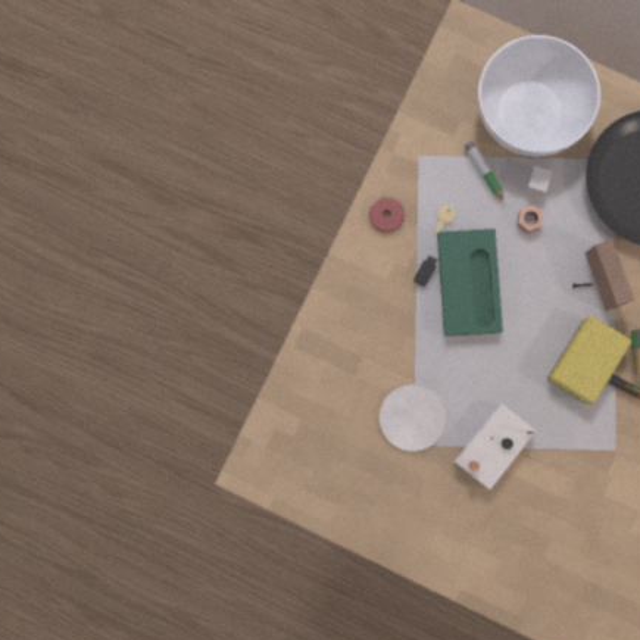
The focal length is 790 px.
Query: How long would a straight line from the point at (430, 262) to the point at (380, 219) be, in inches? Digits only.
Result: 3.6
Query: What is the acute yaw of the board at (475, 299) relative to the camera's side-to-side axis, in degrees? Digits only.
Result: 87
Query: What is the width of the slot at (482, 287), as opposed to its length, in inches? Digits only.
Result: 1.1
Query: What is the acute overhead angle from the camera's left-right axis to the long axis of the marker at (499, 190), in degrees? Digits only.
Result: 60
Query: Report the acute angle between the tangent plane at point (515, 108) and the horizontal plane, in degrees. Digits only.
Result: 0
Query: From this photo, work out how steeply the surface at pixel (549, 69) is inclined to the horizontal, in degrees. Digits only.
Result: 46
